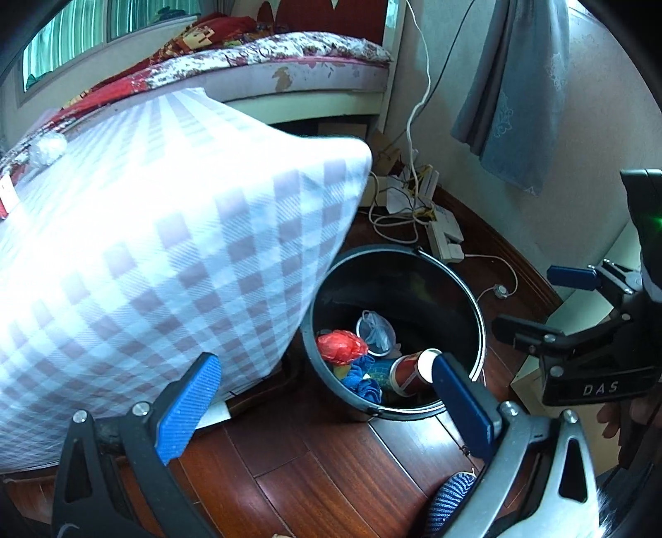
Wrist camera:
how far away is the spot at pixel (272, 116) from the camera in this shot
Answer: ~62.5 cm
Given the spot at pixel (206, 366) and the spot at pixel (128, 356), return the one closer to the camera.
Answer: the spot at pixel (206, 366)
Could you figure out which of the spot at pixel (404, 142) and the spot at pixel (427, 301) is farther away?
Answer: the spot at pixel (404, 142)
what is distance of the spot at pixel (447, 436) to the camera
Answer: ~40.0 cm
